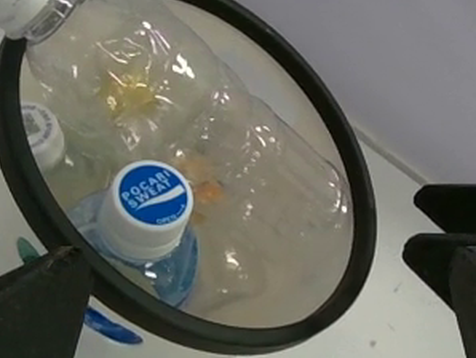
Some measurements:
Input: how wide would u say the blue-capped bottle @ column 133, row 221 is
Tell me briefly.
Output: Probably around 1.5 inches.
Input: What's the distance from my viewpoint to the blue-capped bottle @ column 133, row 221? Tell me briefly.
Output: Close to 8.3 inches.
